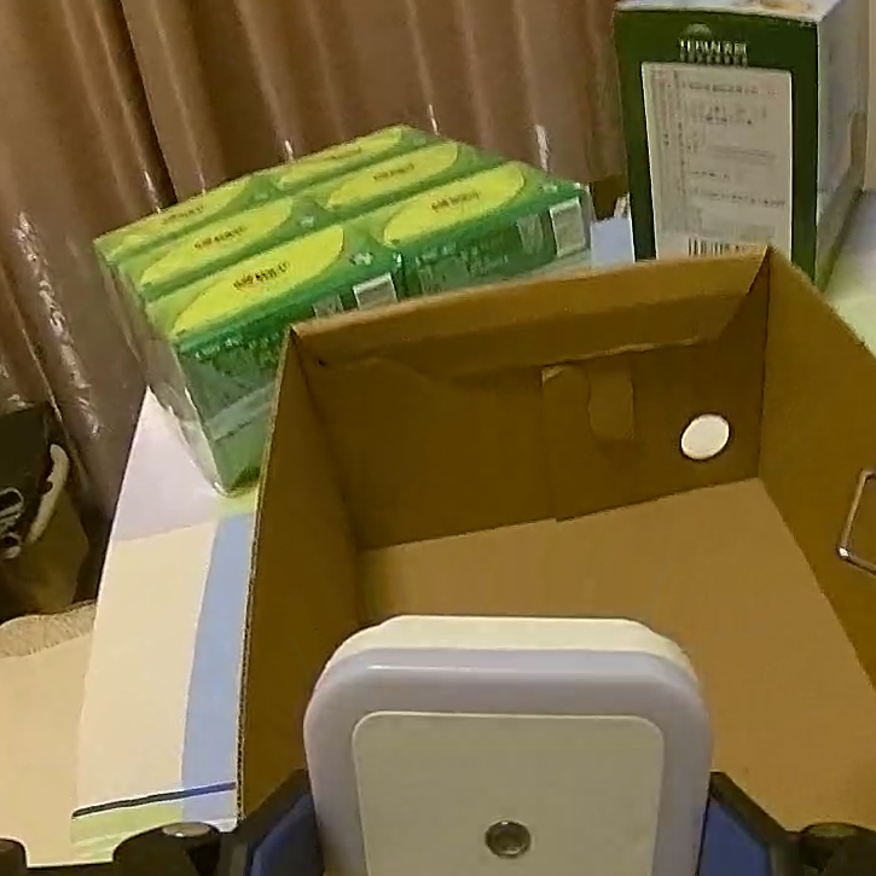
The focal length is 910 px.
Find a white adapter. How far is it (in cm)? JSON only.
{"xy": [512, 779], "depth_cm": 13.2}
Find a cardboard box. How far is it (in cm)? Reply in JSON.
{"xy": [741, 64], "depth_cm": 45.4}
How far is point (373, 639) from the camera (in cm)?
13.2
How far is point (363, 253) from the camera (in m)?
0.473
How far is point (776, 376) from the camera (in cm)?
38.9
